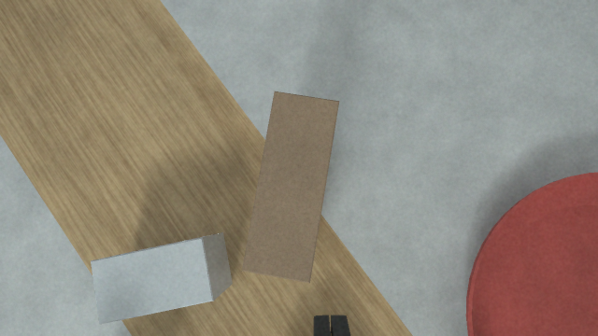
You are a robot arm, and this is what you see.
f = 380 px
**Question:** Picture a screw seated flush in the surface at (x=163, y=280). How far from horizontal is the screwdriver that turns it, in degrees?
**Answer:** 90 deg

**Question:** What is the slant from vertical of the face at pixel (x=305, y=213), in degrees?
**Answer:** 90 deg

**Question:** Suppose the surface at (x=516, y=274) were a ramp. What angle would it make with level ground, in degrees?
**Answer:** 0 deg

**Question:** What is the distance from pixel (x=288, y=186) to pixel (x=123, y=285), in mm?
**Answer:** 157 mm

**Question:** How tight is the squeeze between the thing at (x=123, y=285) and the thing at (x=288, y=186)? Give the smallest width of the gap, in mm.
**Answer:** 38 mm

